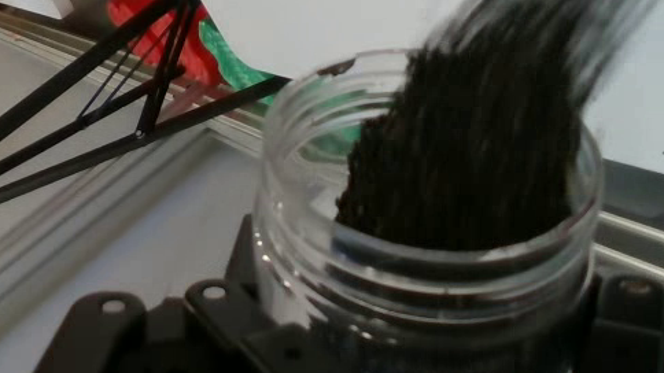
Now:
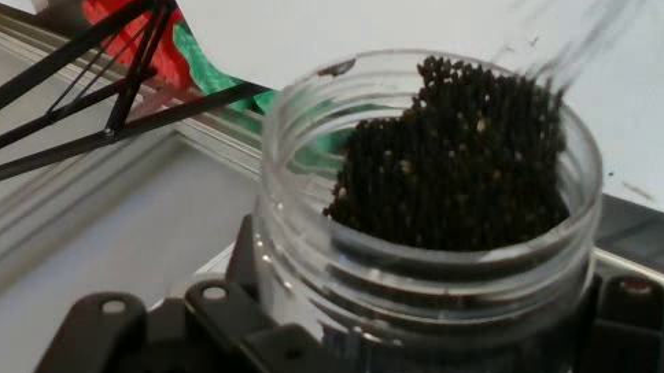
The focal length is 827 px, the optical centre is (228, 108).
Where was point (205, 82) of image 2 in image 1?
[234, 78]
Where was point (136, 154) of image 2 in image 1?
[169, 154]
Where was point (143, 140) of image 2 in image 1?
[176, 140]
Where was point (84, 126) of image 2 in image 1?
[115, 130]
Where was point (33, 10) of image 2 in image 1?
[58, 15]
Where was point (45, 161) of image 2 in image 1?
[78, 167]
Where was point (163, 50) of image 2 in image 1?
[190, 47]
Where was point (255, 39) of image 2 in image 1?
[283, 31]
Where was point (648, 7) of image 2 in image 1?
out of view
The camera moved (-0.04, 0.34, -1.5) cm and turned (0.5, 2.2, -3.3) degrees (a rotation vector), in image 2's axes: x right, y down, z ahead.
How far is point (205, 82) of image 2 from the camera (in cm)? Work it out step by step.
In image 1: (234, 78)
Lens distortion: small
With the camera's turn undone = (234, 78) rotated by (-0.5, -2.2, 3.3) degrees = (204, 85)
Disparity in y = 85 − 82 = 3 px, too small to triangulate
Estimated depth ≈ 104.0 cm
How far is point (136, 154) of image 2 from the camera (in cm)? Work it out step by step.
In image 1: (169, 154)
Lens distortion: small
With the camera's turn undone = (169, 154) rotated by (-0.5, -2.2, 3.3) degrees = (134, 157)
Disparity in y = 157 − 154 = 3 px, too small to triangulate
Estimated depth ≈ 114.2 cm
